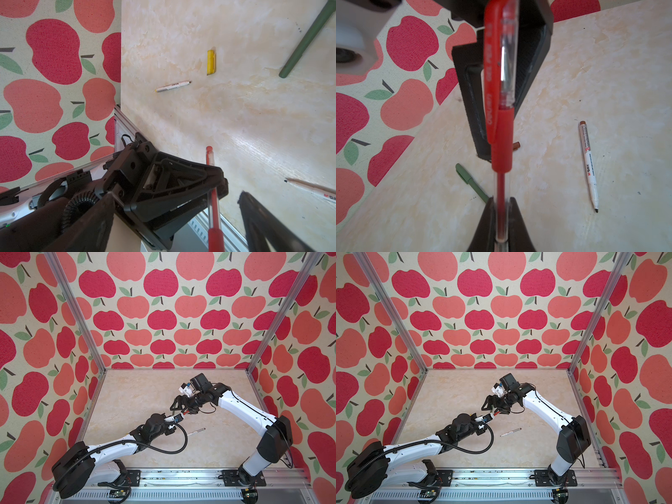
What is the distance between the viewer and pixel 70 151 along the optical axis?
66.8 centimetres

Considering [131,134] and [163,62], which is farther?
[131,134]

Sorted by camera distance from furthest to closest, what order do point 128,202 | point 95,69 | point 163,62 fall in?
point 95,69
point 163,62
point 128,202

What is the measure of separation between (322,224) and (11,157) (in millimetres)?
846

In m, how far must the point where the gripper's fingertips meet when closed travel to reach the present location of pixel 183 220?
0.042

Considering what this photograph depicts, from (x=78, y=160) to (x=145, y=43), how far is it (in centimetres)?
60.7

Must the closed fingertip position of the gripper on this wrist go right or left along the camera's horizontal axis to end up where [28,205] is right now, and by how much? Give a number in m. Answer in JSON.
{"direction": "left", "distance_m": 0.284}

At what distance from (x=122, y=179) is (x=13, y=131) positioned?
1.955 ft

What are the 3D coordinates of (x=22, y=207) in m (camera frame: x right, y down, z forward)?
(-0.287, 0.150, 0.301)

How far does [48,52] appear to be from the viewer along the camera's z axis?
18.24 inches

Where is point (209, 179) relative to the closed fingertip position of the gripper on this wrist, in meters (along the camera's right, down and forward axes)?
(0.032, -0.003, 0.030)

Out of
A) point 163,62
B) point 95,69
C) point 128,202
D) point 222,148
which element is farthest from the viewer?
point 95,69

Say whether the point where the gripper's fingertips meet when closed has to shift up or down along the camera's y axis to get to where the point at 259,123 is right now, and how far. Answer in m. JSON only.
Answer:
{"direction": "up", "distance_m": 0.052}

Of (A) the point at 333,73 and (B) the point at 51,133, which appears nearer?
(A) the point at 333,73

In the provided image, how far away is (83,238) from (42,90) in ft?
1.952

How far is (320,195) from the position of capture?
0.181 metres

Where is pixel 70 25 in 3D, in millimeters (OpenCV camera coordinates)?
(-314, -302, 463)

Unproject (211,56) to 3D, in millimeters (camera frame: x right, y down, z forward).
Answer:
(82, -122, 257)

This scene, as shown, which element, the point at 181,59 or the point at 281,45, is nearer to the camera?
the point at 281,45

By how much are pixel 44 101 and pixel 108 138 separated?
1.015 feet

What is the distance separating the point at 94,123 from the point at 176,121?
1.548 feet

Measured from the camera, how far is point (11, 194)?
32.6cm

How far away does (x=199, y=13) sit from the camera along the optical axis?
10.43 inches

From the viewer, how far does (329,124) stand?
16.4cm

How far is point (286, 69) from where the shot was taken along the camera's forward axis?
0.588ft

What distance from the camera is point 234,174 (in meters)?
0.276

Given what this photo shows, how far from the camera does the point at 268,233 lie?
0.071 meters
